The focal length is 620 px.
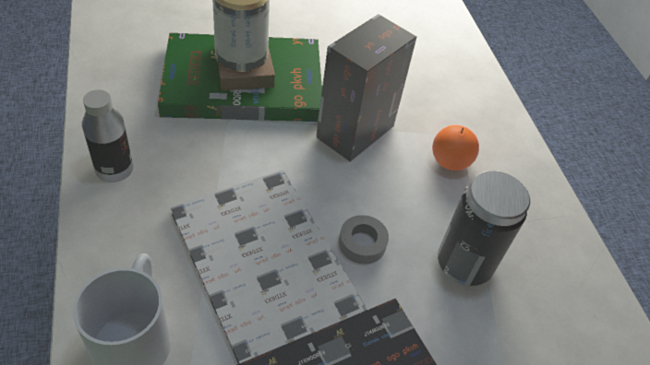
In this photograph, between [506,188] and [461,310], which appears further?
[461,310]

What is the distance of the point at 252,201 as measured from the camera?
2.530ft

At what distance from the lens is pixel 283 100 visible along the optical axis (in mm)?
870

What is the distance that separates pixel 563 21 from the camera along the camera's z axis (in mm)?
2183

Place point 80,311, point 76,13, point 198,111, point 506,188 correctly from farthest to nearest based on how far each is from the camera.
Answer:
1. point 76,13
2. point 198,111
3. point 506,188
4. point 80,311

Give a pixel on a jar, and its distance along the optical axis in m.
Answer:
(483, 227), 0.647 m

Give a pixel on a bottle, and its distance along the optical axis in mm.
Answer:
(106, 137), 723 mm

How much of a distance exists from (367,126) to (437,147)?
3.80 inches

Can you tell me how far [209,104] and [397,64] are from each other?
0.866ft

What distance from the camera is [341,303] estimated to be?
693mm

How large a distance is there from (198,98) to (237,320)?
1.099 ft

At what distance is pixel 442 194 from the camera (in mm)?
823

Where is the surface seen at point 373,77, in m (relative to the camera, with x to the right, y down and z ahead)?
(0.058, -0.125, 0.743)

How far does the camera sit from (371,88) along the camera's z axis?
757mm

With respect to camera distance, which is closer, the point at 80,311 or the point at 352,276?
the point at 80,311

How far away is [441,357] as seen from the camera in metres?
0.677

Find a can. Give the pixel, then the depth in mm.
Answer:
(241, 22), 795 mm

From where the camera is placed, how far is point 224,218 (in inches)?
29.55

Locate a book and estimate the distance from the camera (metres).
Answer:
(264,264), 0.715 metres

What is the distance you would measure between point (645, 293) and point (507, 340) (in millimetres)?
978

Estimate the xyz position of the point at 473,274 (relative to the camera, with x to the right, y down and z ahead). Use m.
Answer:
(0.170, 0.105, 0.711)
